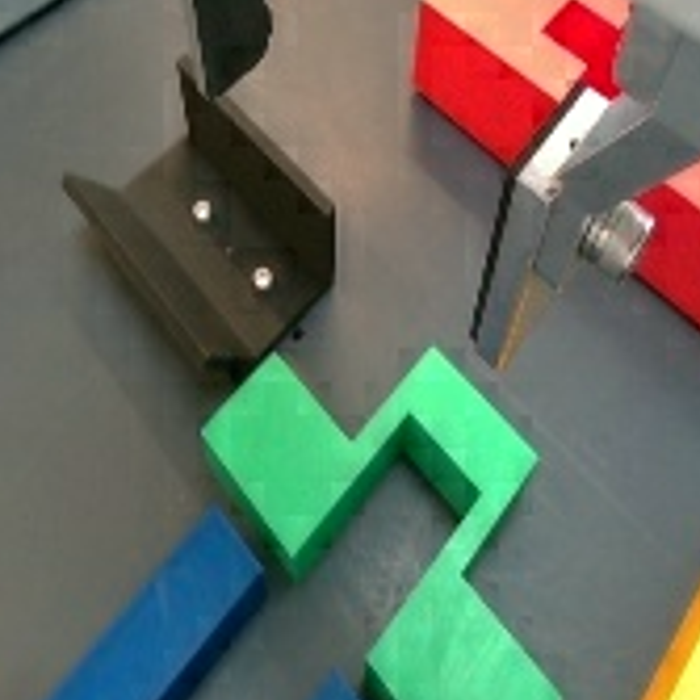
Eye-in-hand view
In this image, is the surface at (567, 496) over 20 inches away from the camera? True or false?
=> false
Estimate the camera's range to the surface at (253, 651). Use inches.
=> 11.0 inches
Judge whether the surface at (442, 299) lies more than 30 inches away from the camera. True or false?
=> false
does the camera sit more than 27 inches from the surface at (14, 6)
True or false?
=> false
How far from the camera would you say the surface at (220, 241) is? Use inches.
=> 14.1 inches
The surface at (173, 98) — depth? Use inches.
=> 16.2 inches
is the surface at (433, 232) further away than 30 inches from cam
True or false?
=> false
